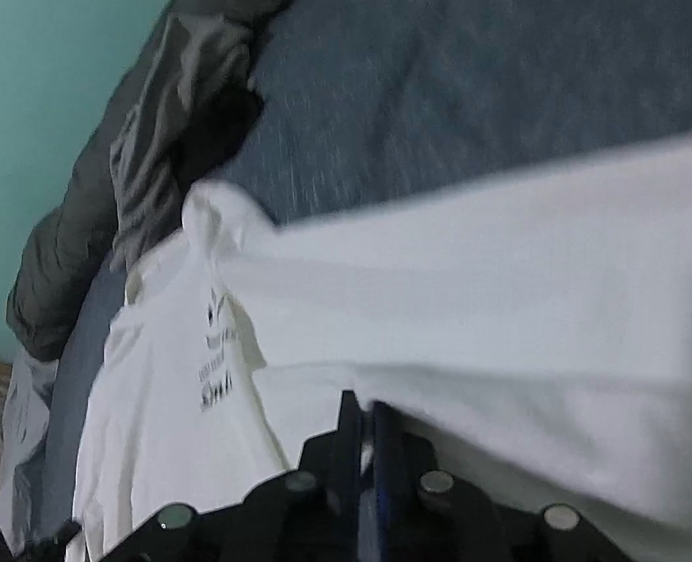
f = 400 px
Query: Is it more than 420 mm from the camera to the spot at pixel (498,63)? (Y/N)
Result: N.
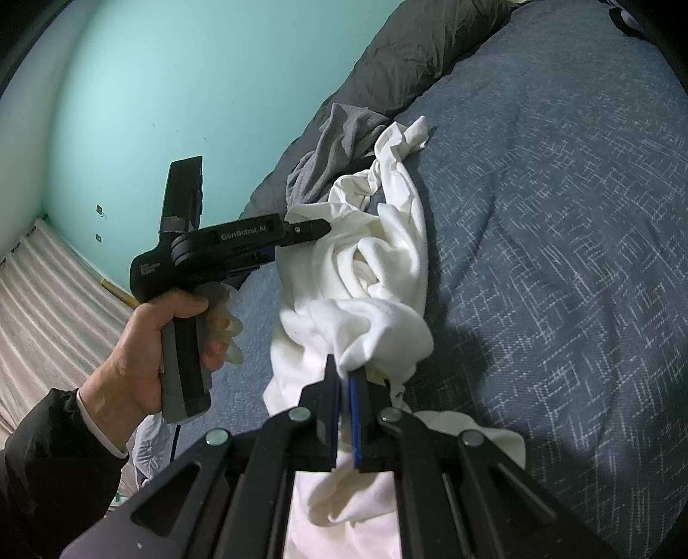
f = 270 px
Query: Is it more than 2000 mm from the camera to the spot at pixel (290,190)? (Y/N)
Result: N.
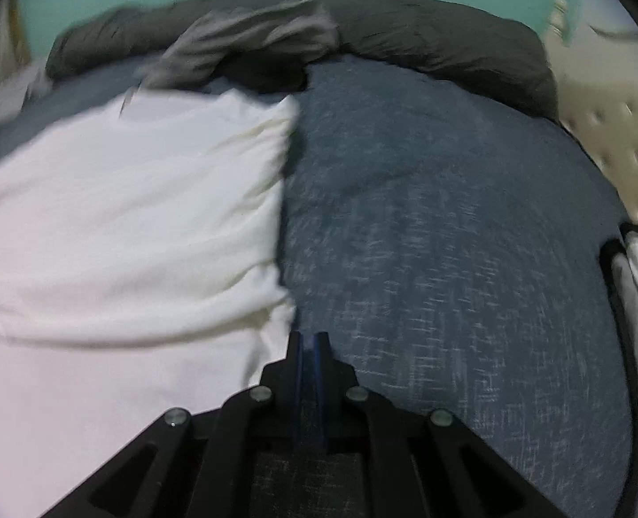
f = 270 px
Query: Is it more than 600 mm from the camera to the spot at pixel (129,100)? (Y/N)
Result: N.
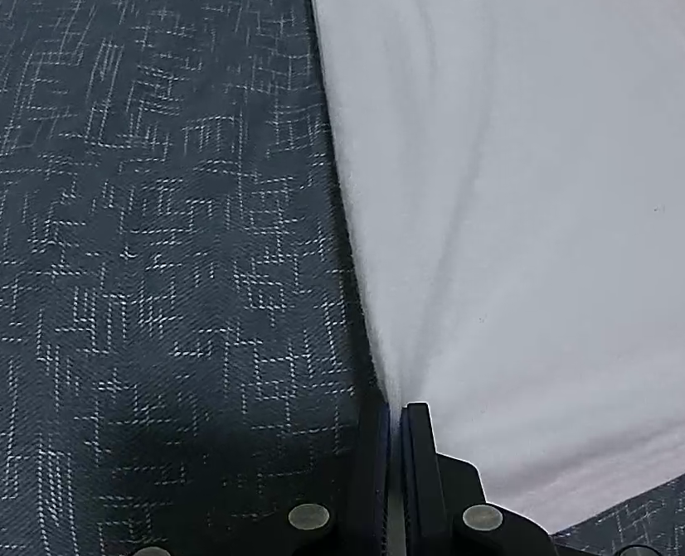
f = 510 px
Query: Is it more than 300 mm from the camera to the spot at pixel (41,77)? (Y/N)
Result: N.
